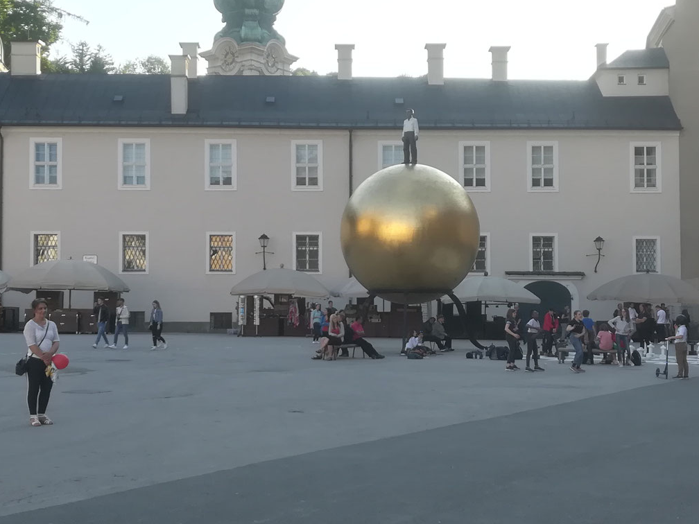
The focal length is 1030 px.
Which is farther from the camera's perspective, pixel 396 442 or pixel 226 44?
pixel 226 44

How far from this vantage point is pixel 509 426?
41.4 feet

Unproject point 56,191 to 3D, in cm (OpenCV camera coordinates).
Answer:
(-1278, -306, 4497)

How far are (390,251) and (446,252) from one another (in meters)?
0.93

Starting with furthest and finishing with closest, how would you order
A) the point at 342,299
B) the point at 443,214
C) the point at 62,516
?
the point at 342,299, the point at 443,214, the point at 62,516

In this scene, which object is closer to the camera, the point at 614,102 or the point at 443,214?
the point at 443,214

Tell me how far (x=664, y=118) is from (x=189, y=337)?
76.9ft

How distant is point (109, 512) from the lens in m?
7.44

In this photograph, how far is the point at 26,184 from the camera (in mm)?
44965

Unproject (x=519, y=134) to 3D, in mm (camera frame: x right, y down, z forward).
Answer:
(7582, -5651, 45773)

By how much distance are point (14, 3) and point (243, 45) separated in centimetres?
1914

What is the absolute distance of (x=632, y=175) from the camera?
4551 cm

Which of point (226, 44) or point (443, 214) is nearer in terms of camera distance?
point (443, 214)

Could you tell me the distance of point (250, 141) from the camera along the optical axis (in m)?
45.6

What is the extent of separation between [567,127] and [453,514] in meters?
40.0

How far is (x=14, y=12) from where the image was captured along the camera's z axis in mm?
74889

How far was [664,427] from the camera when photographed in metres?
12.7

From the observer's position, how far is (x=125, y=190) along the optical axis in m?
45.1

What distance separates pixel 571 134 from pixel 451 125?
5.30 meters

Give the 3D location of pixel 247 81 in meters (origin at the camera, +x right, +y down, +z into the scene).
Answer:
(-4.75, -8.45, 48.39)

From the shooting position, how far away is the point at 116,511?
7.46 m

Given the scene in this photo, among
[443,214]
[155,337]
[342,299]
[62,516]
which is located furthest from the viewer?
[342,299]

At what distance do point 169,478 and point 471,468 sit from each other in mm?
2732
